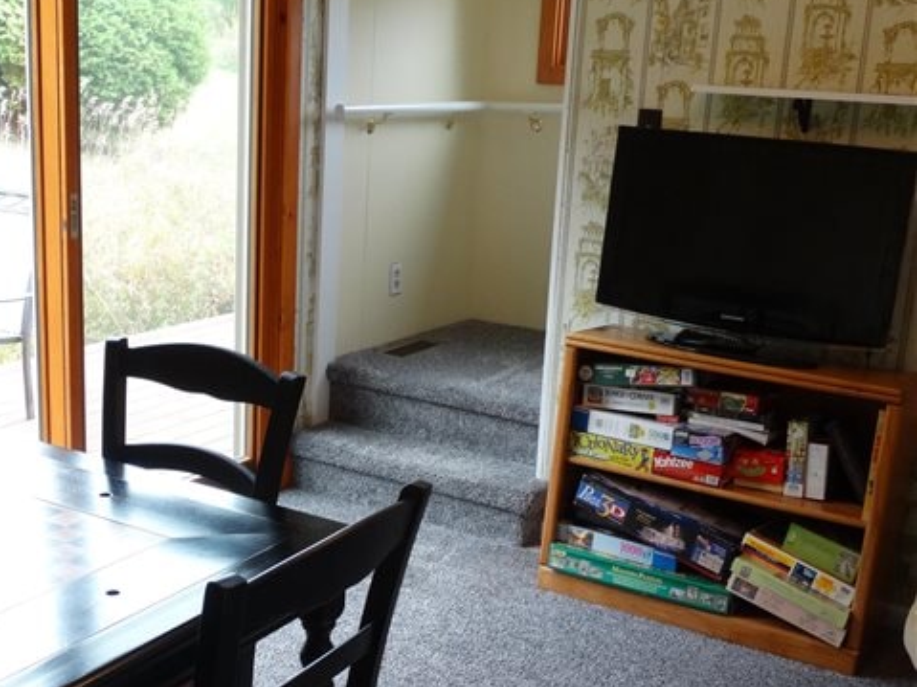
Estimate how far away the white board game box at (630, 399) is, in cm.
374.2
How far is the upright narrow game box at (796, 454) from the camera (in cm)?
351.0
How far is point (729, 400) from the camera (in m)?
3.611
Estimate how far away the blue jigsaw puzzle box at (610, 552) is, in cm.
378.9
